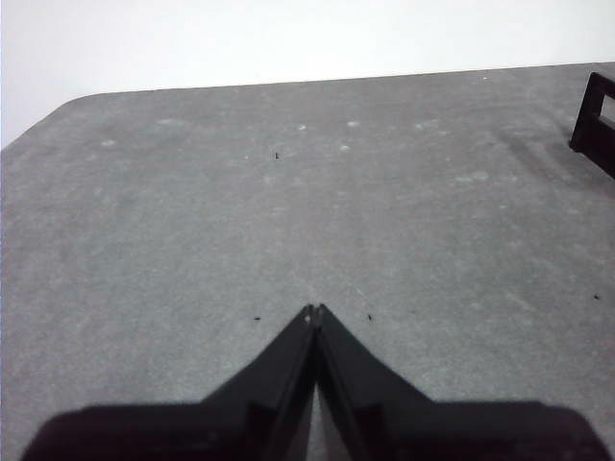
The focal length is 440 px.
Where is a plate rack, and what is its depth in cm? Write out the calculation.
Pixel: (594, 125)
Edge pixels: (591, 72), (591, 160)
Size in the image = 160 − 72 = 88 px
Real size ≈ 8.4 cm
Distance = focal length × real size / size in the image = 440 × 8.4 / 88 = 42.0 cm
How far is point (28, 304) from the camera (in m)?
0.307
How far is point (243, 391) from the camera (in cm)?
8.2
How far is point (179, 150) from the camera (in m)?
0.512
